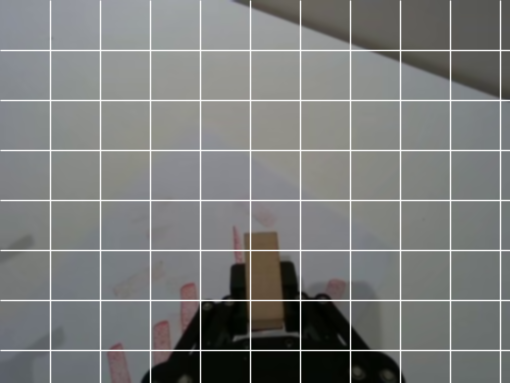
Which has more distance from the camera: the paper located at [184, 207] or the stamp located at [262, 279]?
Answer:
paper
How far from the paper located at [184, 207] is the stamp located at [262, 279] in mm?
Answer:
125
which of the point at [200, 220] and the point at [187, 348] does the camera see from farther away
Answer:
point at [200, 220]
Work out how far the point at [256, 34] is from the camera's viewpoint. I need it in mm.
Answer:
320
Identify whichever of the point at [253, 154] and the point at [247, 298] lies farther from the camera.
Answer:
point at [253, 154]
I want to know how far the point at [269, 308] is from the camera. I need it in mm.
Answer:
146
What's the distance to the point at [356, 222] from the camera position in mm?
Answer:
240
